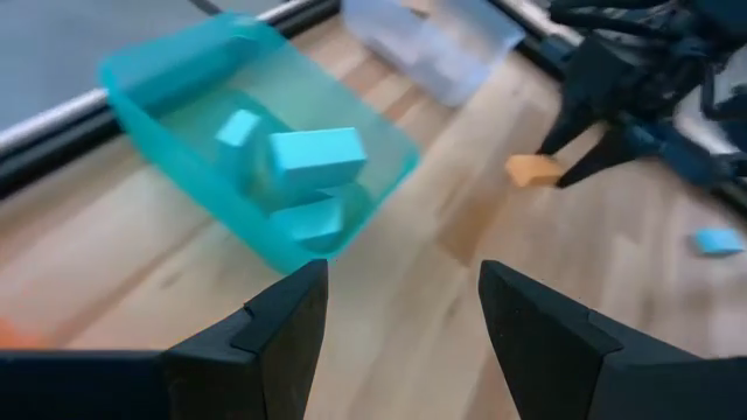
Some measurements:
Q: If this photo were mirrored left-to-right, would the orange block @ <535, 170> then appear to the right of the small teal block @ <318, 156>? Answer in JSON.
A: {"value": "no"}
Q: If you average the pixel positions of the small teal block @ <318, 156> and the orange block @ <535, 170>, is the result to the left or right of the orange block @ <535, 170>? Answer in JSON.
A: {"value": "left"}
